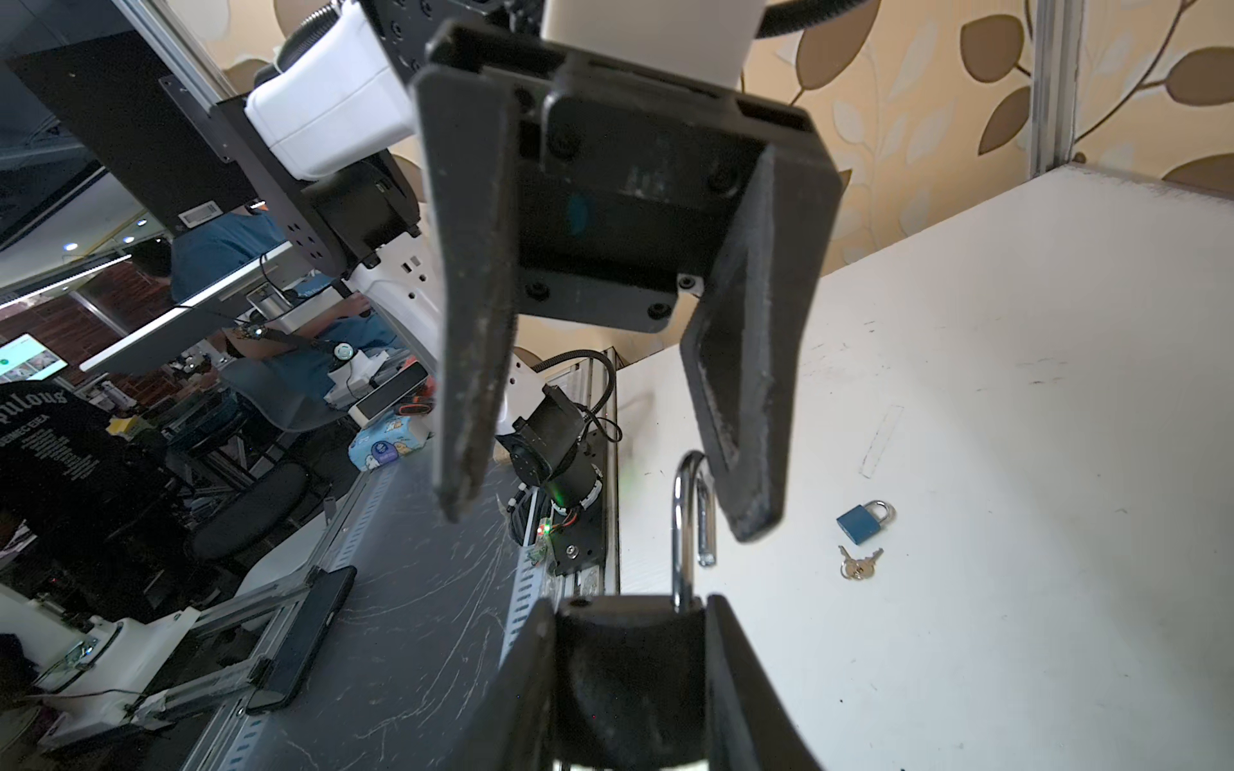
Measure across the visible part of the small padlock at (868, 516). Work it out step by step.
True span ≈ 4.6 cm
Endpoints: (845, 533), (887, 503)
Span in the image = √((887 - 845)² + (533 - 503)²) = 52 px
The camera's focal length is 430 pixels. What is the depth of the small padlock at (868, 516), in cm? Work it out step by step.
Depth = focal length × true span / span in the image = 430 × 4.6 / 52 = 38.0 cm
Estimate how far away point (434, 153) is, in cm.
8.3
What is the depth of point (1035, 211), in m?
0.565
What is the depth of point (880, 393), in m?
0.465
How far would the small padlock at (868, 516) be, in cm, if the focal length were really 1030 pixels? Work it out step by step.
Depth = focal length × true span / span in the image = 1030 × 4.6 / 52 = 91.1 cm
